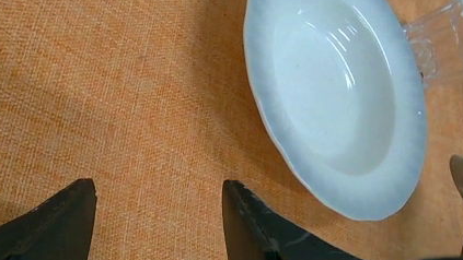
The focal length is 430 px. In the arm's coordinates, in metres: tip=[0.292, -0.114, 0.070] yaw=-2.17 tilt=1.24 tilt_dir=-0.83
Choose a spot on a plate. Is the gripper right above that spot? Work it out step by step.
Plate: pixel (335, 81)
Going straight down, the gripper lands at: (100, 206)
Gap right in the picture ≈ 0.176 m
Gap up in the picture ≈ 0.103 m
Picture right, in the arm's axes = (cos(yaw), sin(yaw)) = (cos(-2.17), sin(-2.17)) = (-0.564, -0.826)
Picture up, in the arm's axes = (-sin(yaw), cos(yaw)) = (0.826, -0.564)
Move = gap right * picture right + gap up * picture up = 0.176 * (-0.564, -0.826) + 0.103 * (0.826, -0.564) = (-0.014, -0.203) m
New position = tip + move = (0.292, -0.114) + (-0.014, -0.203) = (0.278, -0.317) m
Distance to move = sqrt((-0.014)^2 + (-0.203)^2) = 0.203 m
Lined up (within 0.02 m)? 0.203 >= 0.02, so no
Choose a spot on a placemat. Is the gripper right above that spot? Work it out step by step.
Placemat: pixel (72, 51)
Going straight down, the gripper lands at: (100, 206)
Gap right in the picture ≈ -0.020 m
Gap up in the picture ≈ 0.071 m
Picture right, in the arm's axes = (cos(yaw), sin(yaw)) = (cos(-2.17), sin(-2.17)) = (-0.564, -0.826)
Picture up, in the arm's axes = (-sin(yaw), cos(yaw)) = (0.826, -0.564)
Move = gap right * picture right + gap up * picture up = -0.020 * (-0.564, -0.826) + 0.071 * (0.826, -0.564) = (0.070, -0.024) m
New position = tip + move = (0.292, -0.114) + (0.070, -0.024) = (0.362, -0.138) m
Distance to move = sqrt(0.070^2 + (-0.024)^2) = 0.074 m
Lined up (within 0.02 m)? 0.074 >= 0.02, so no
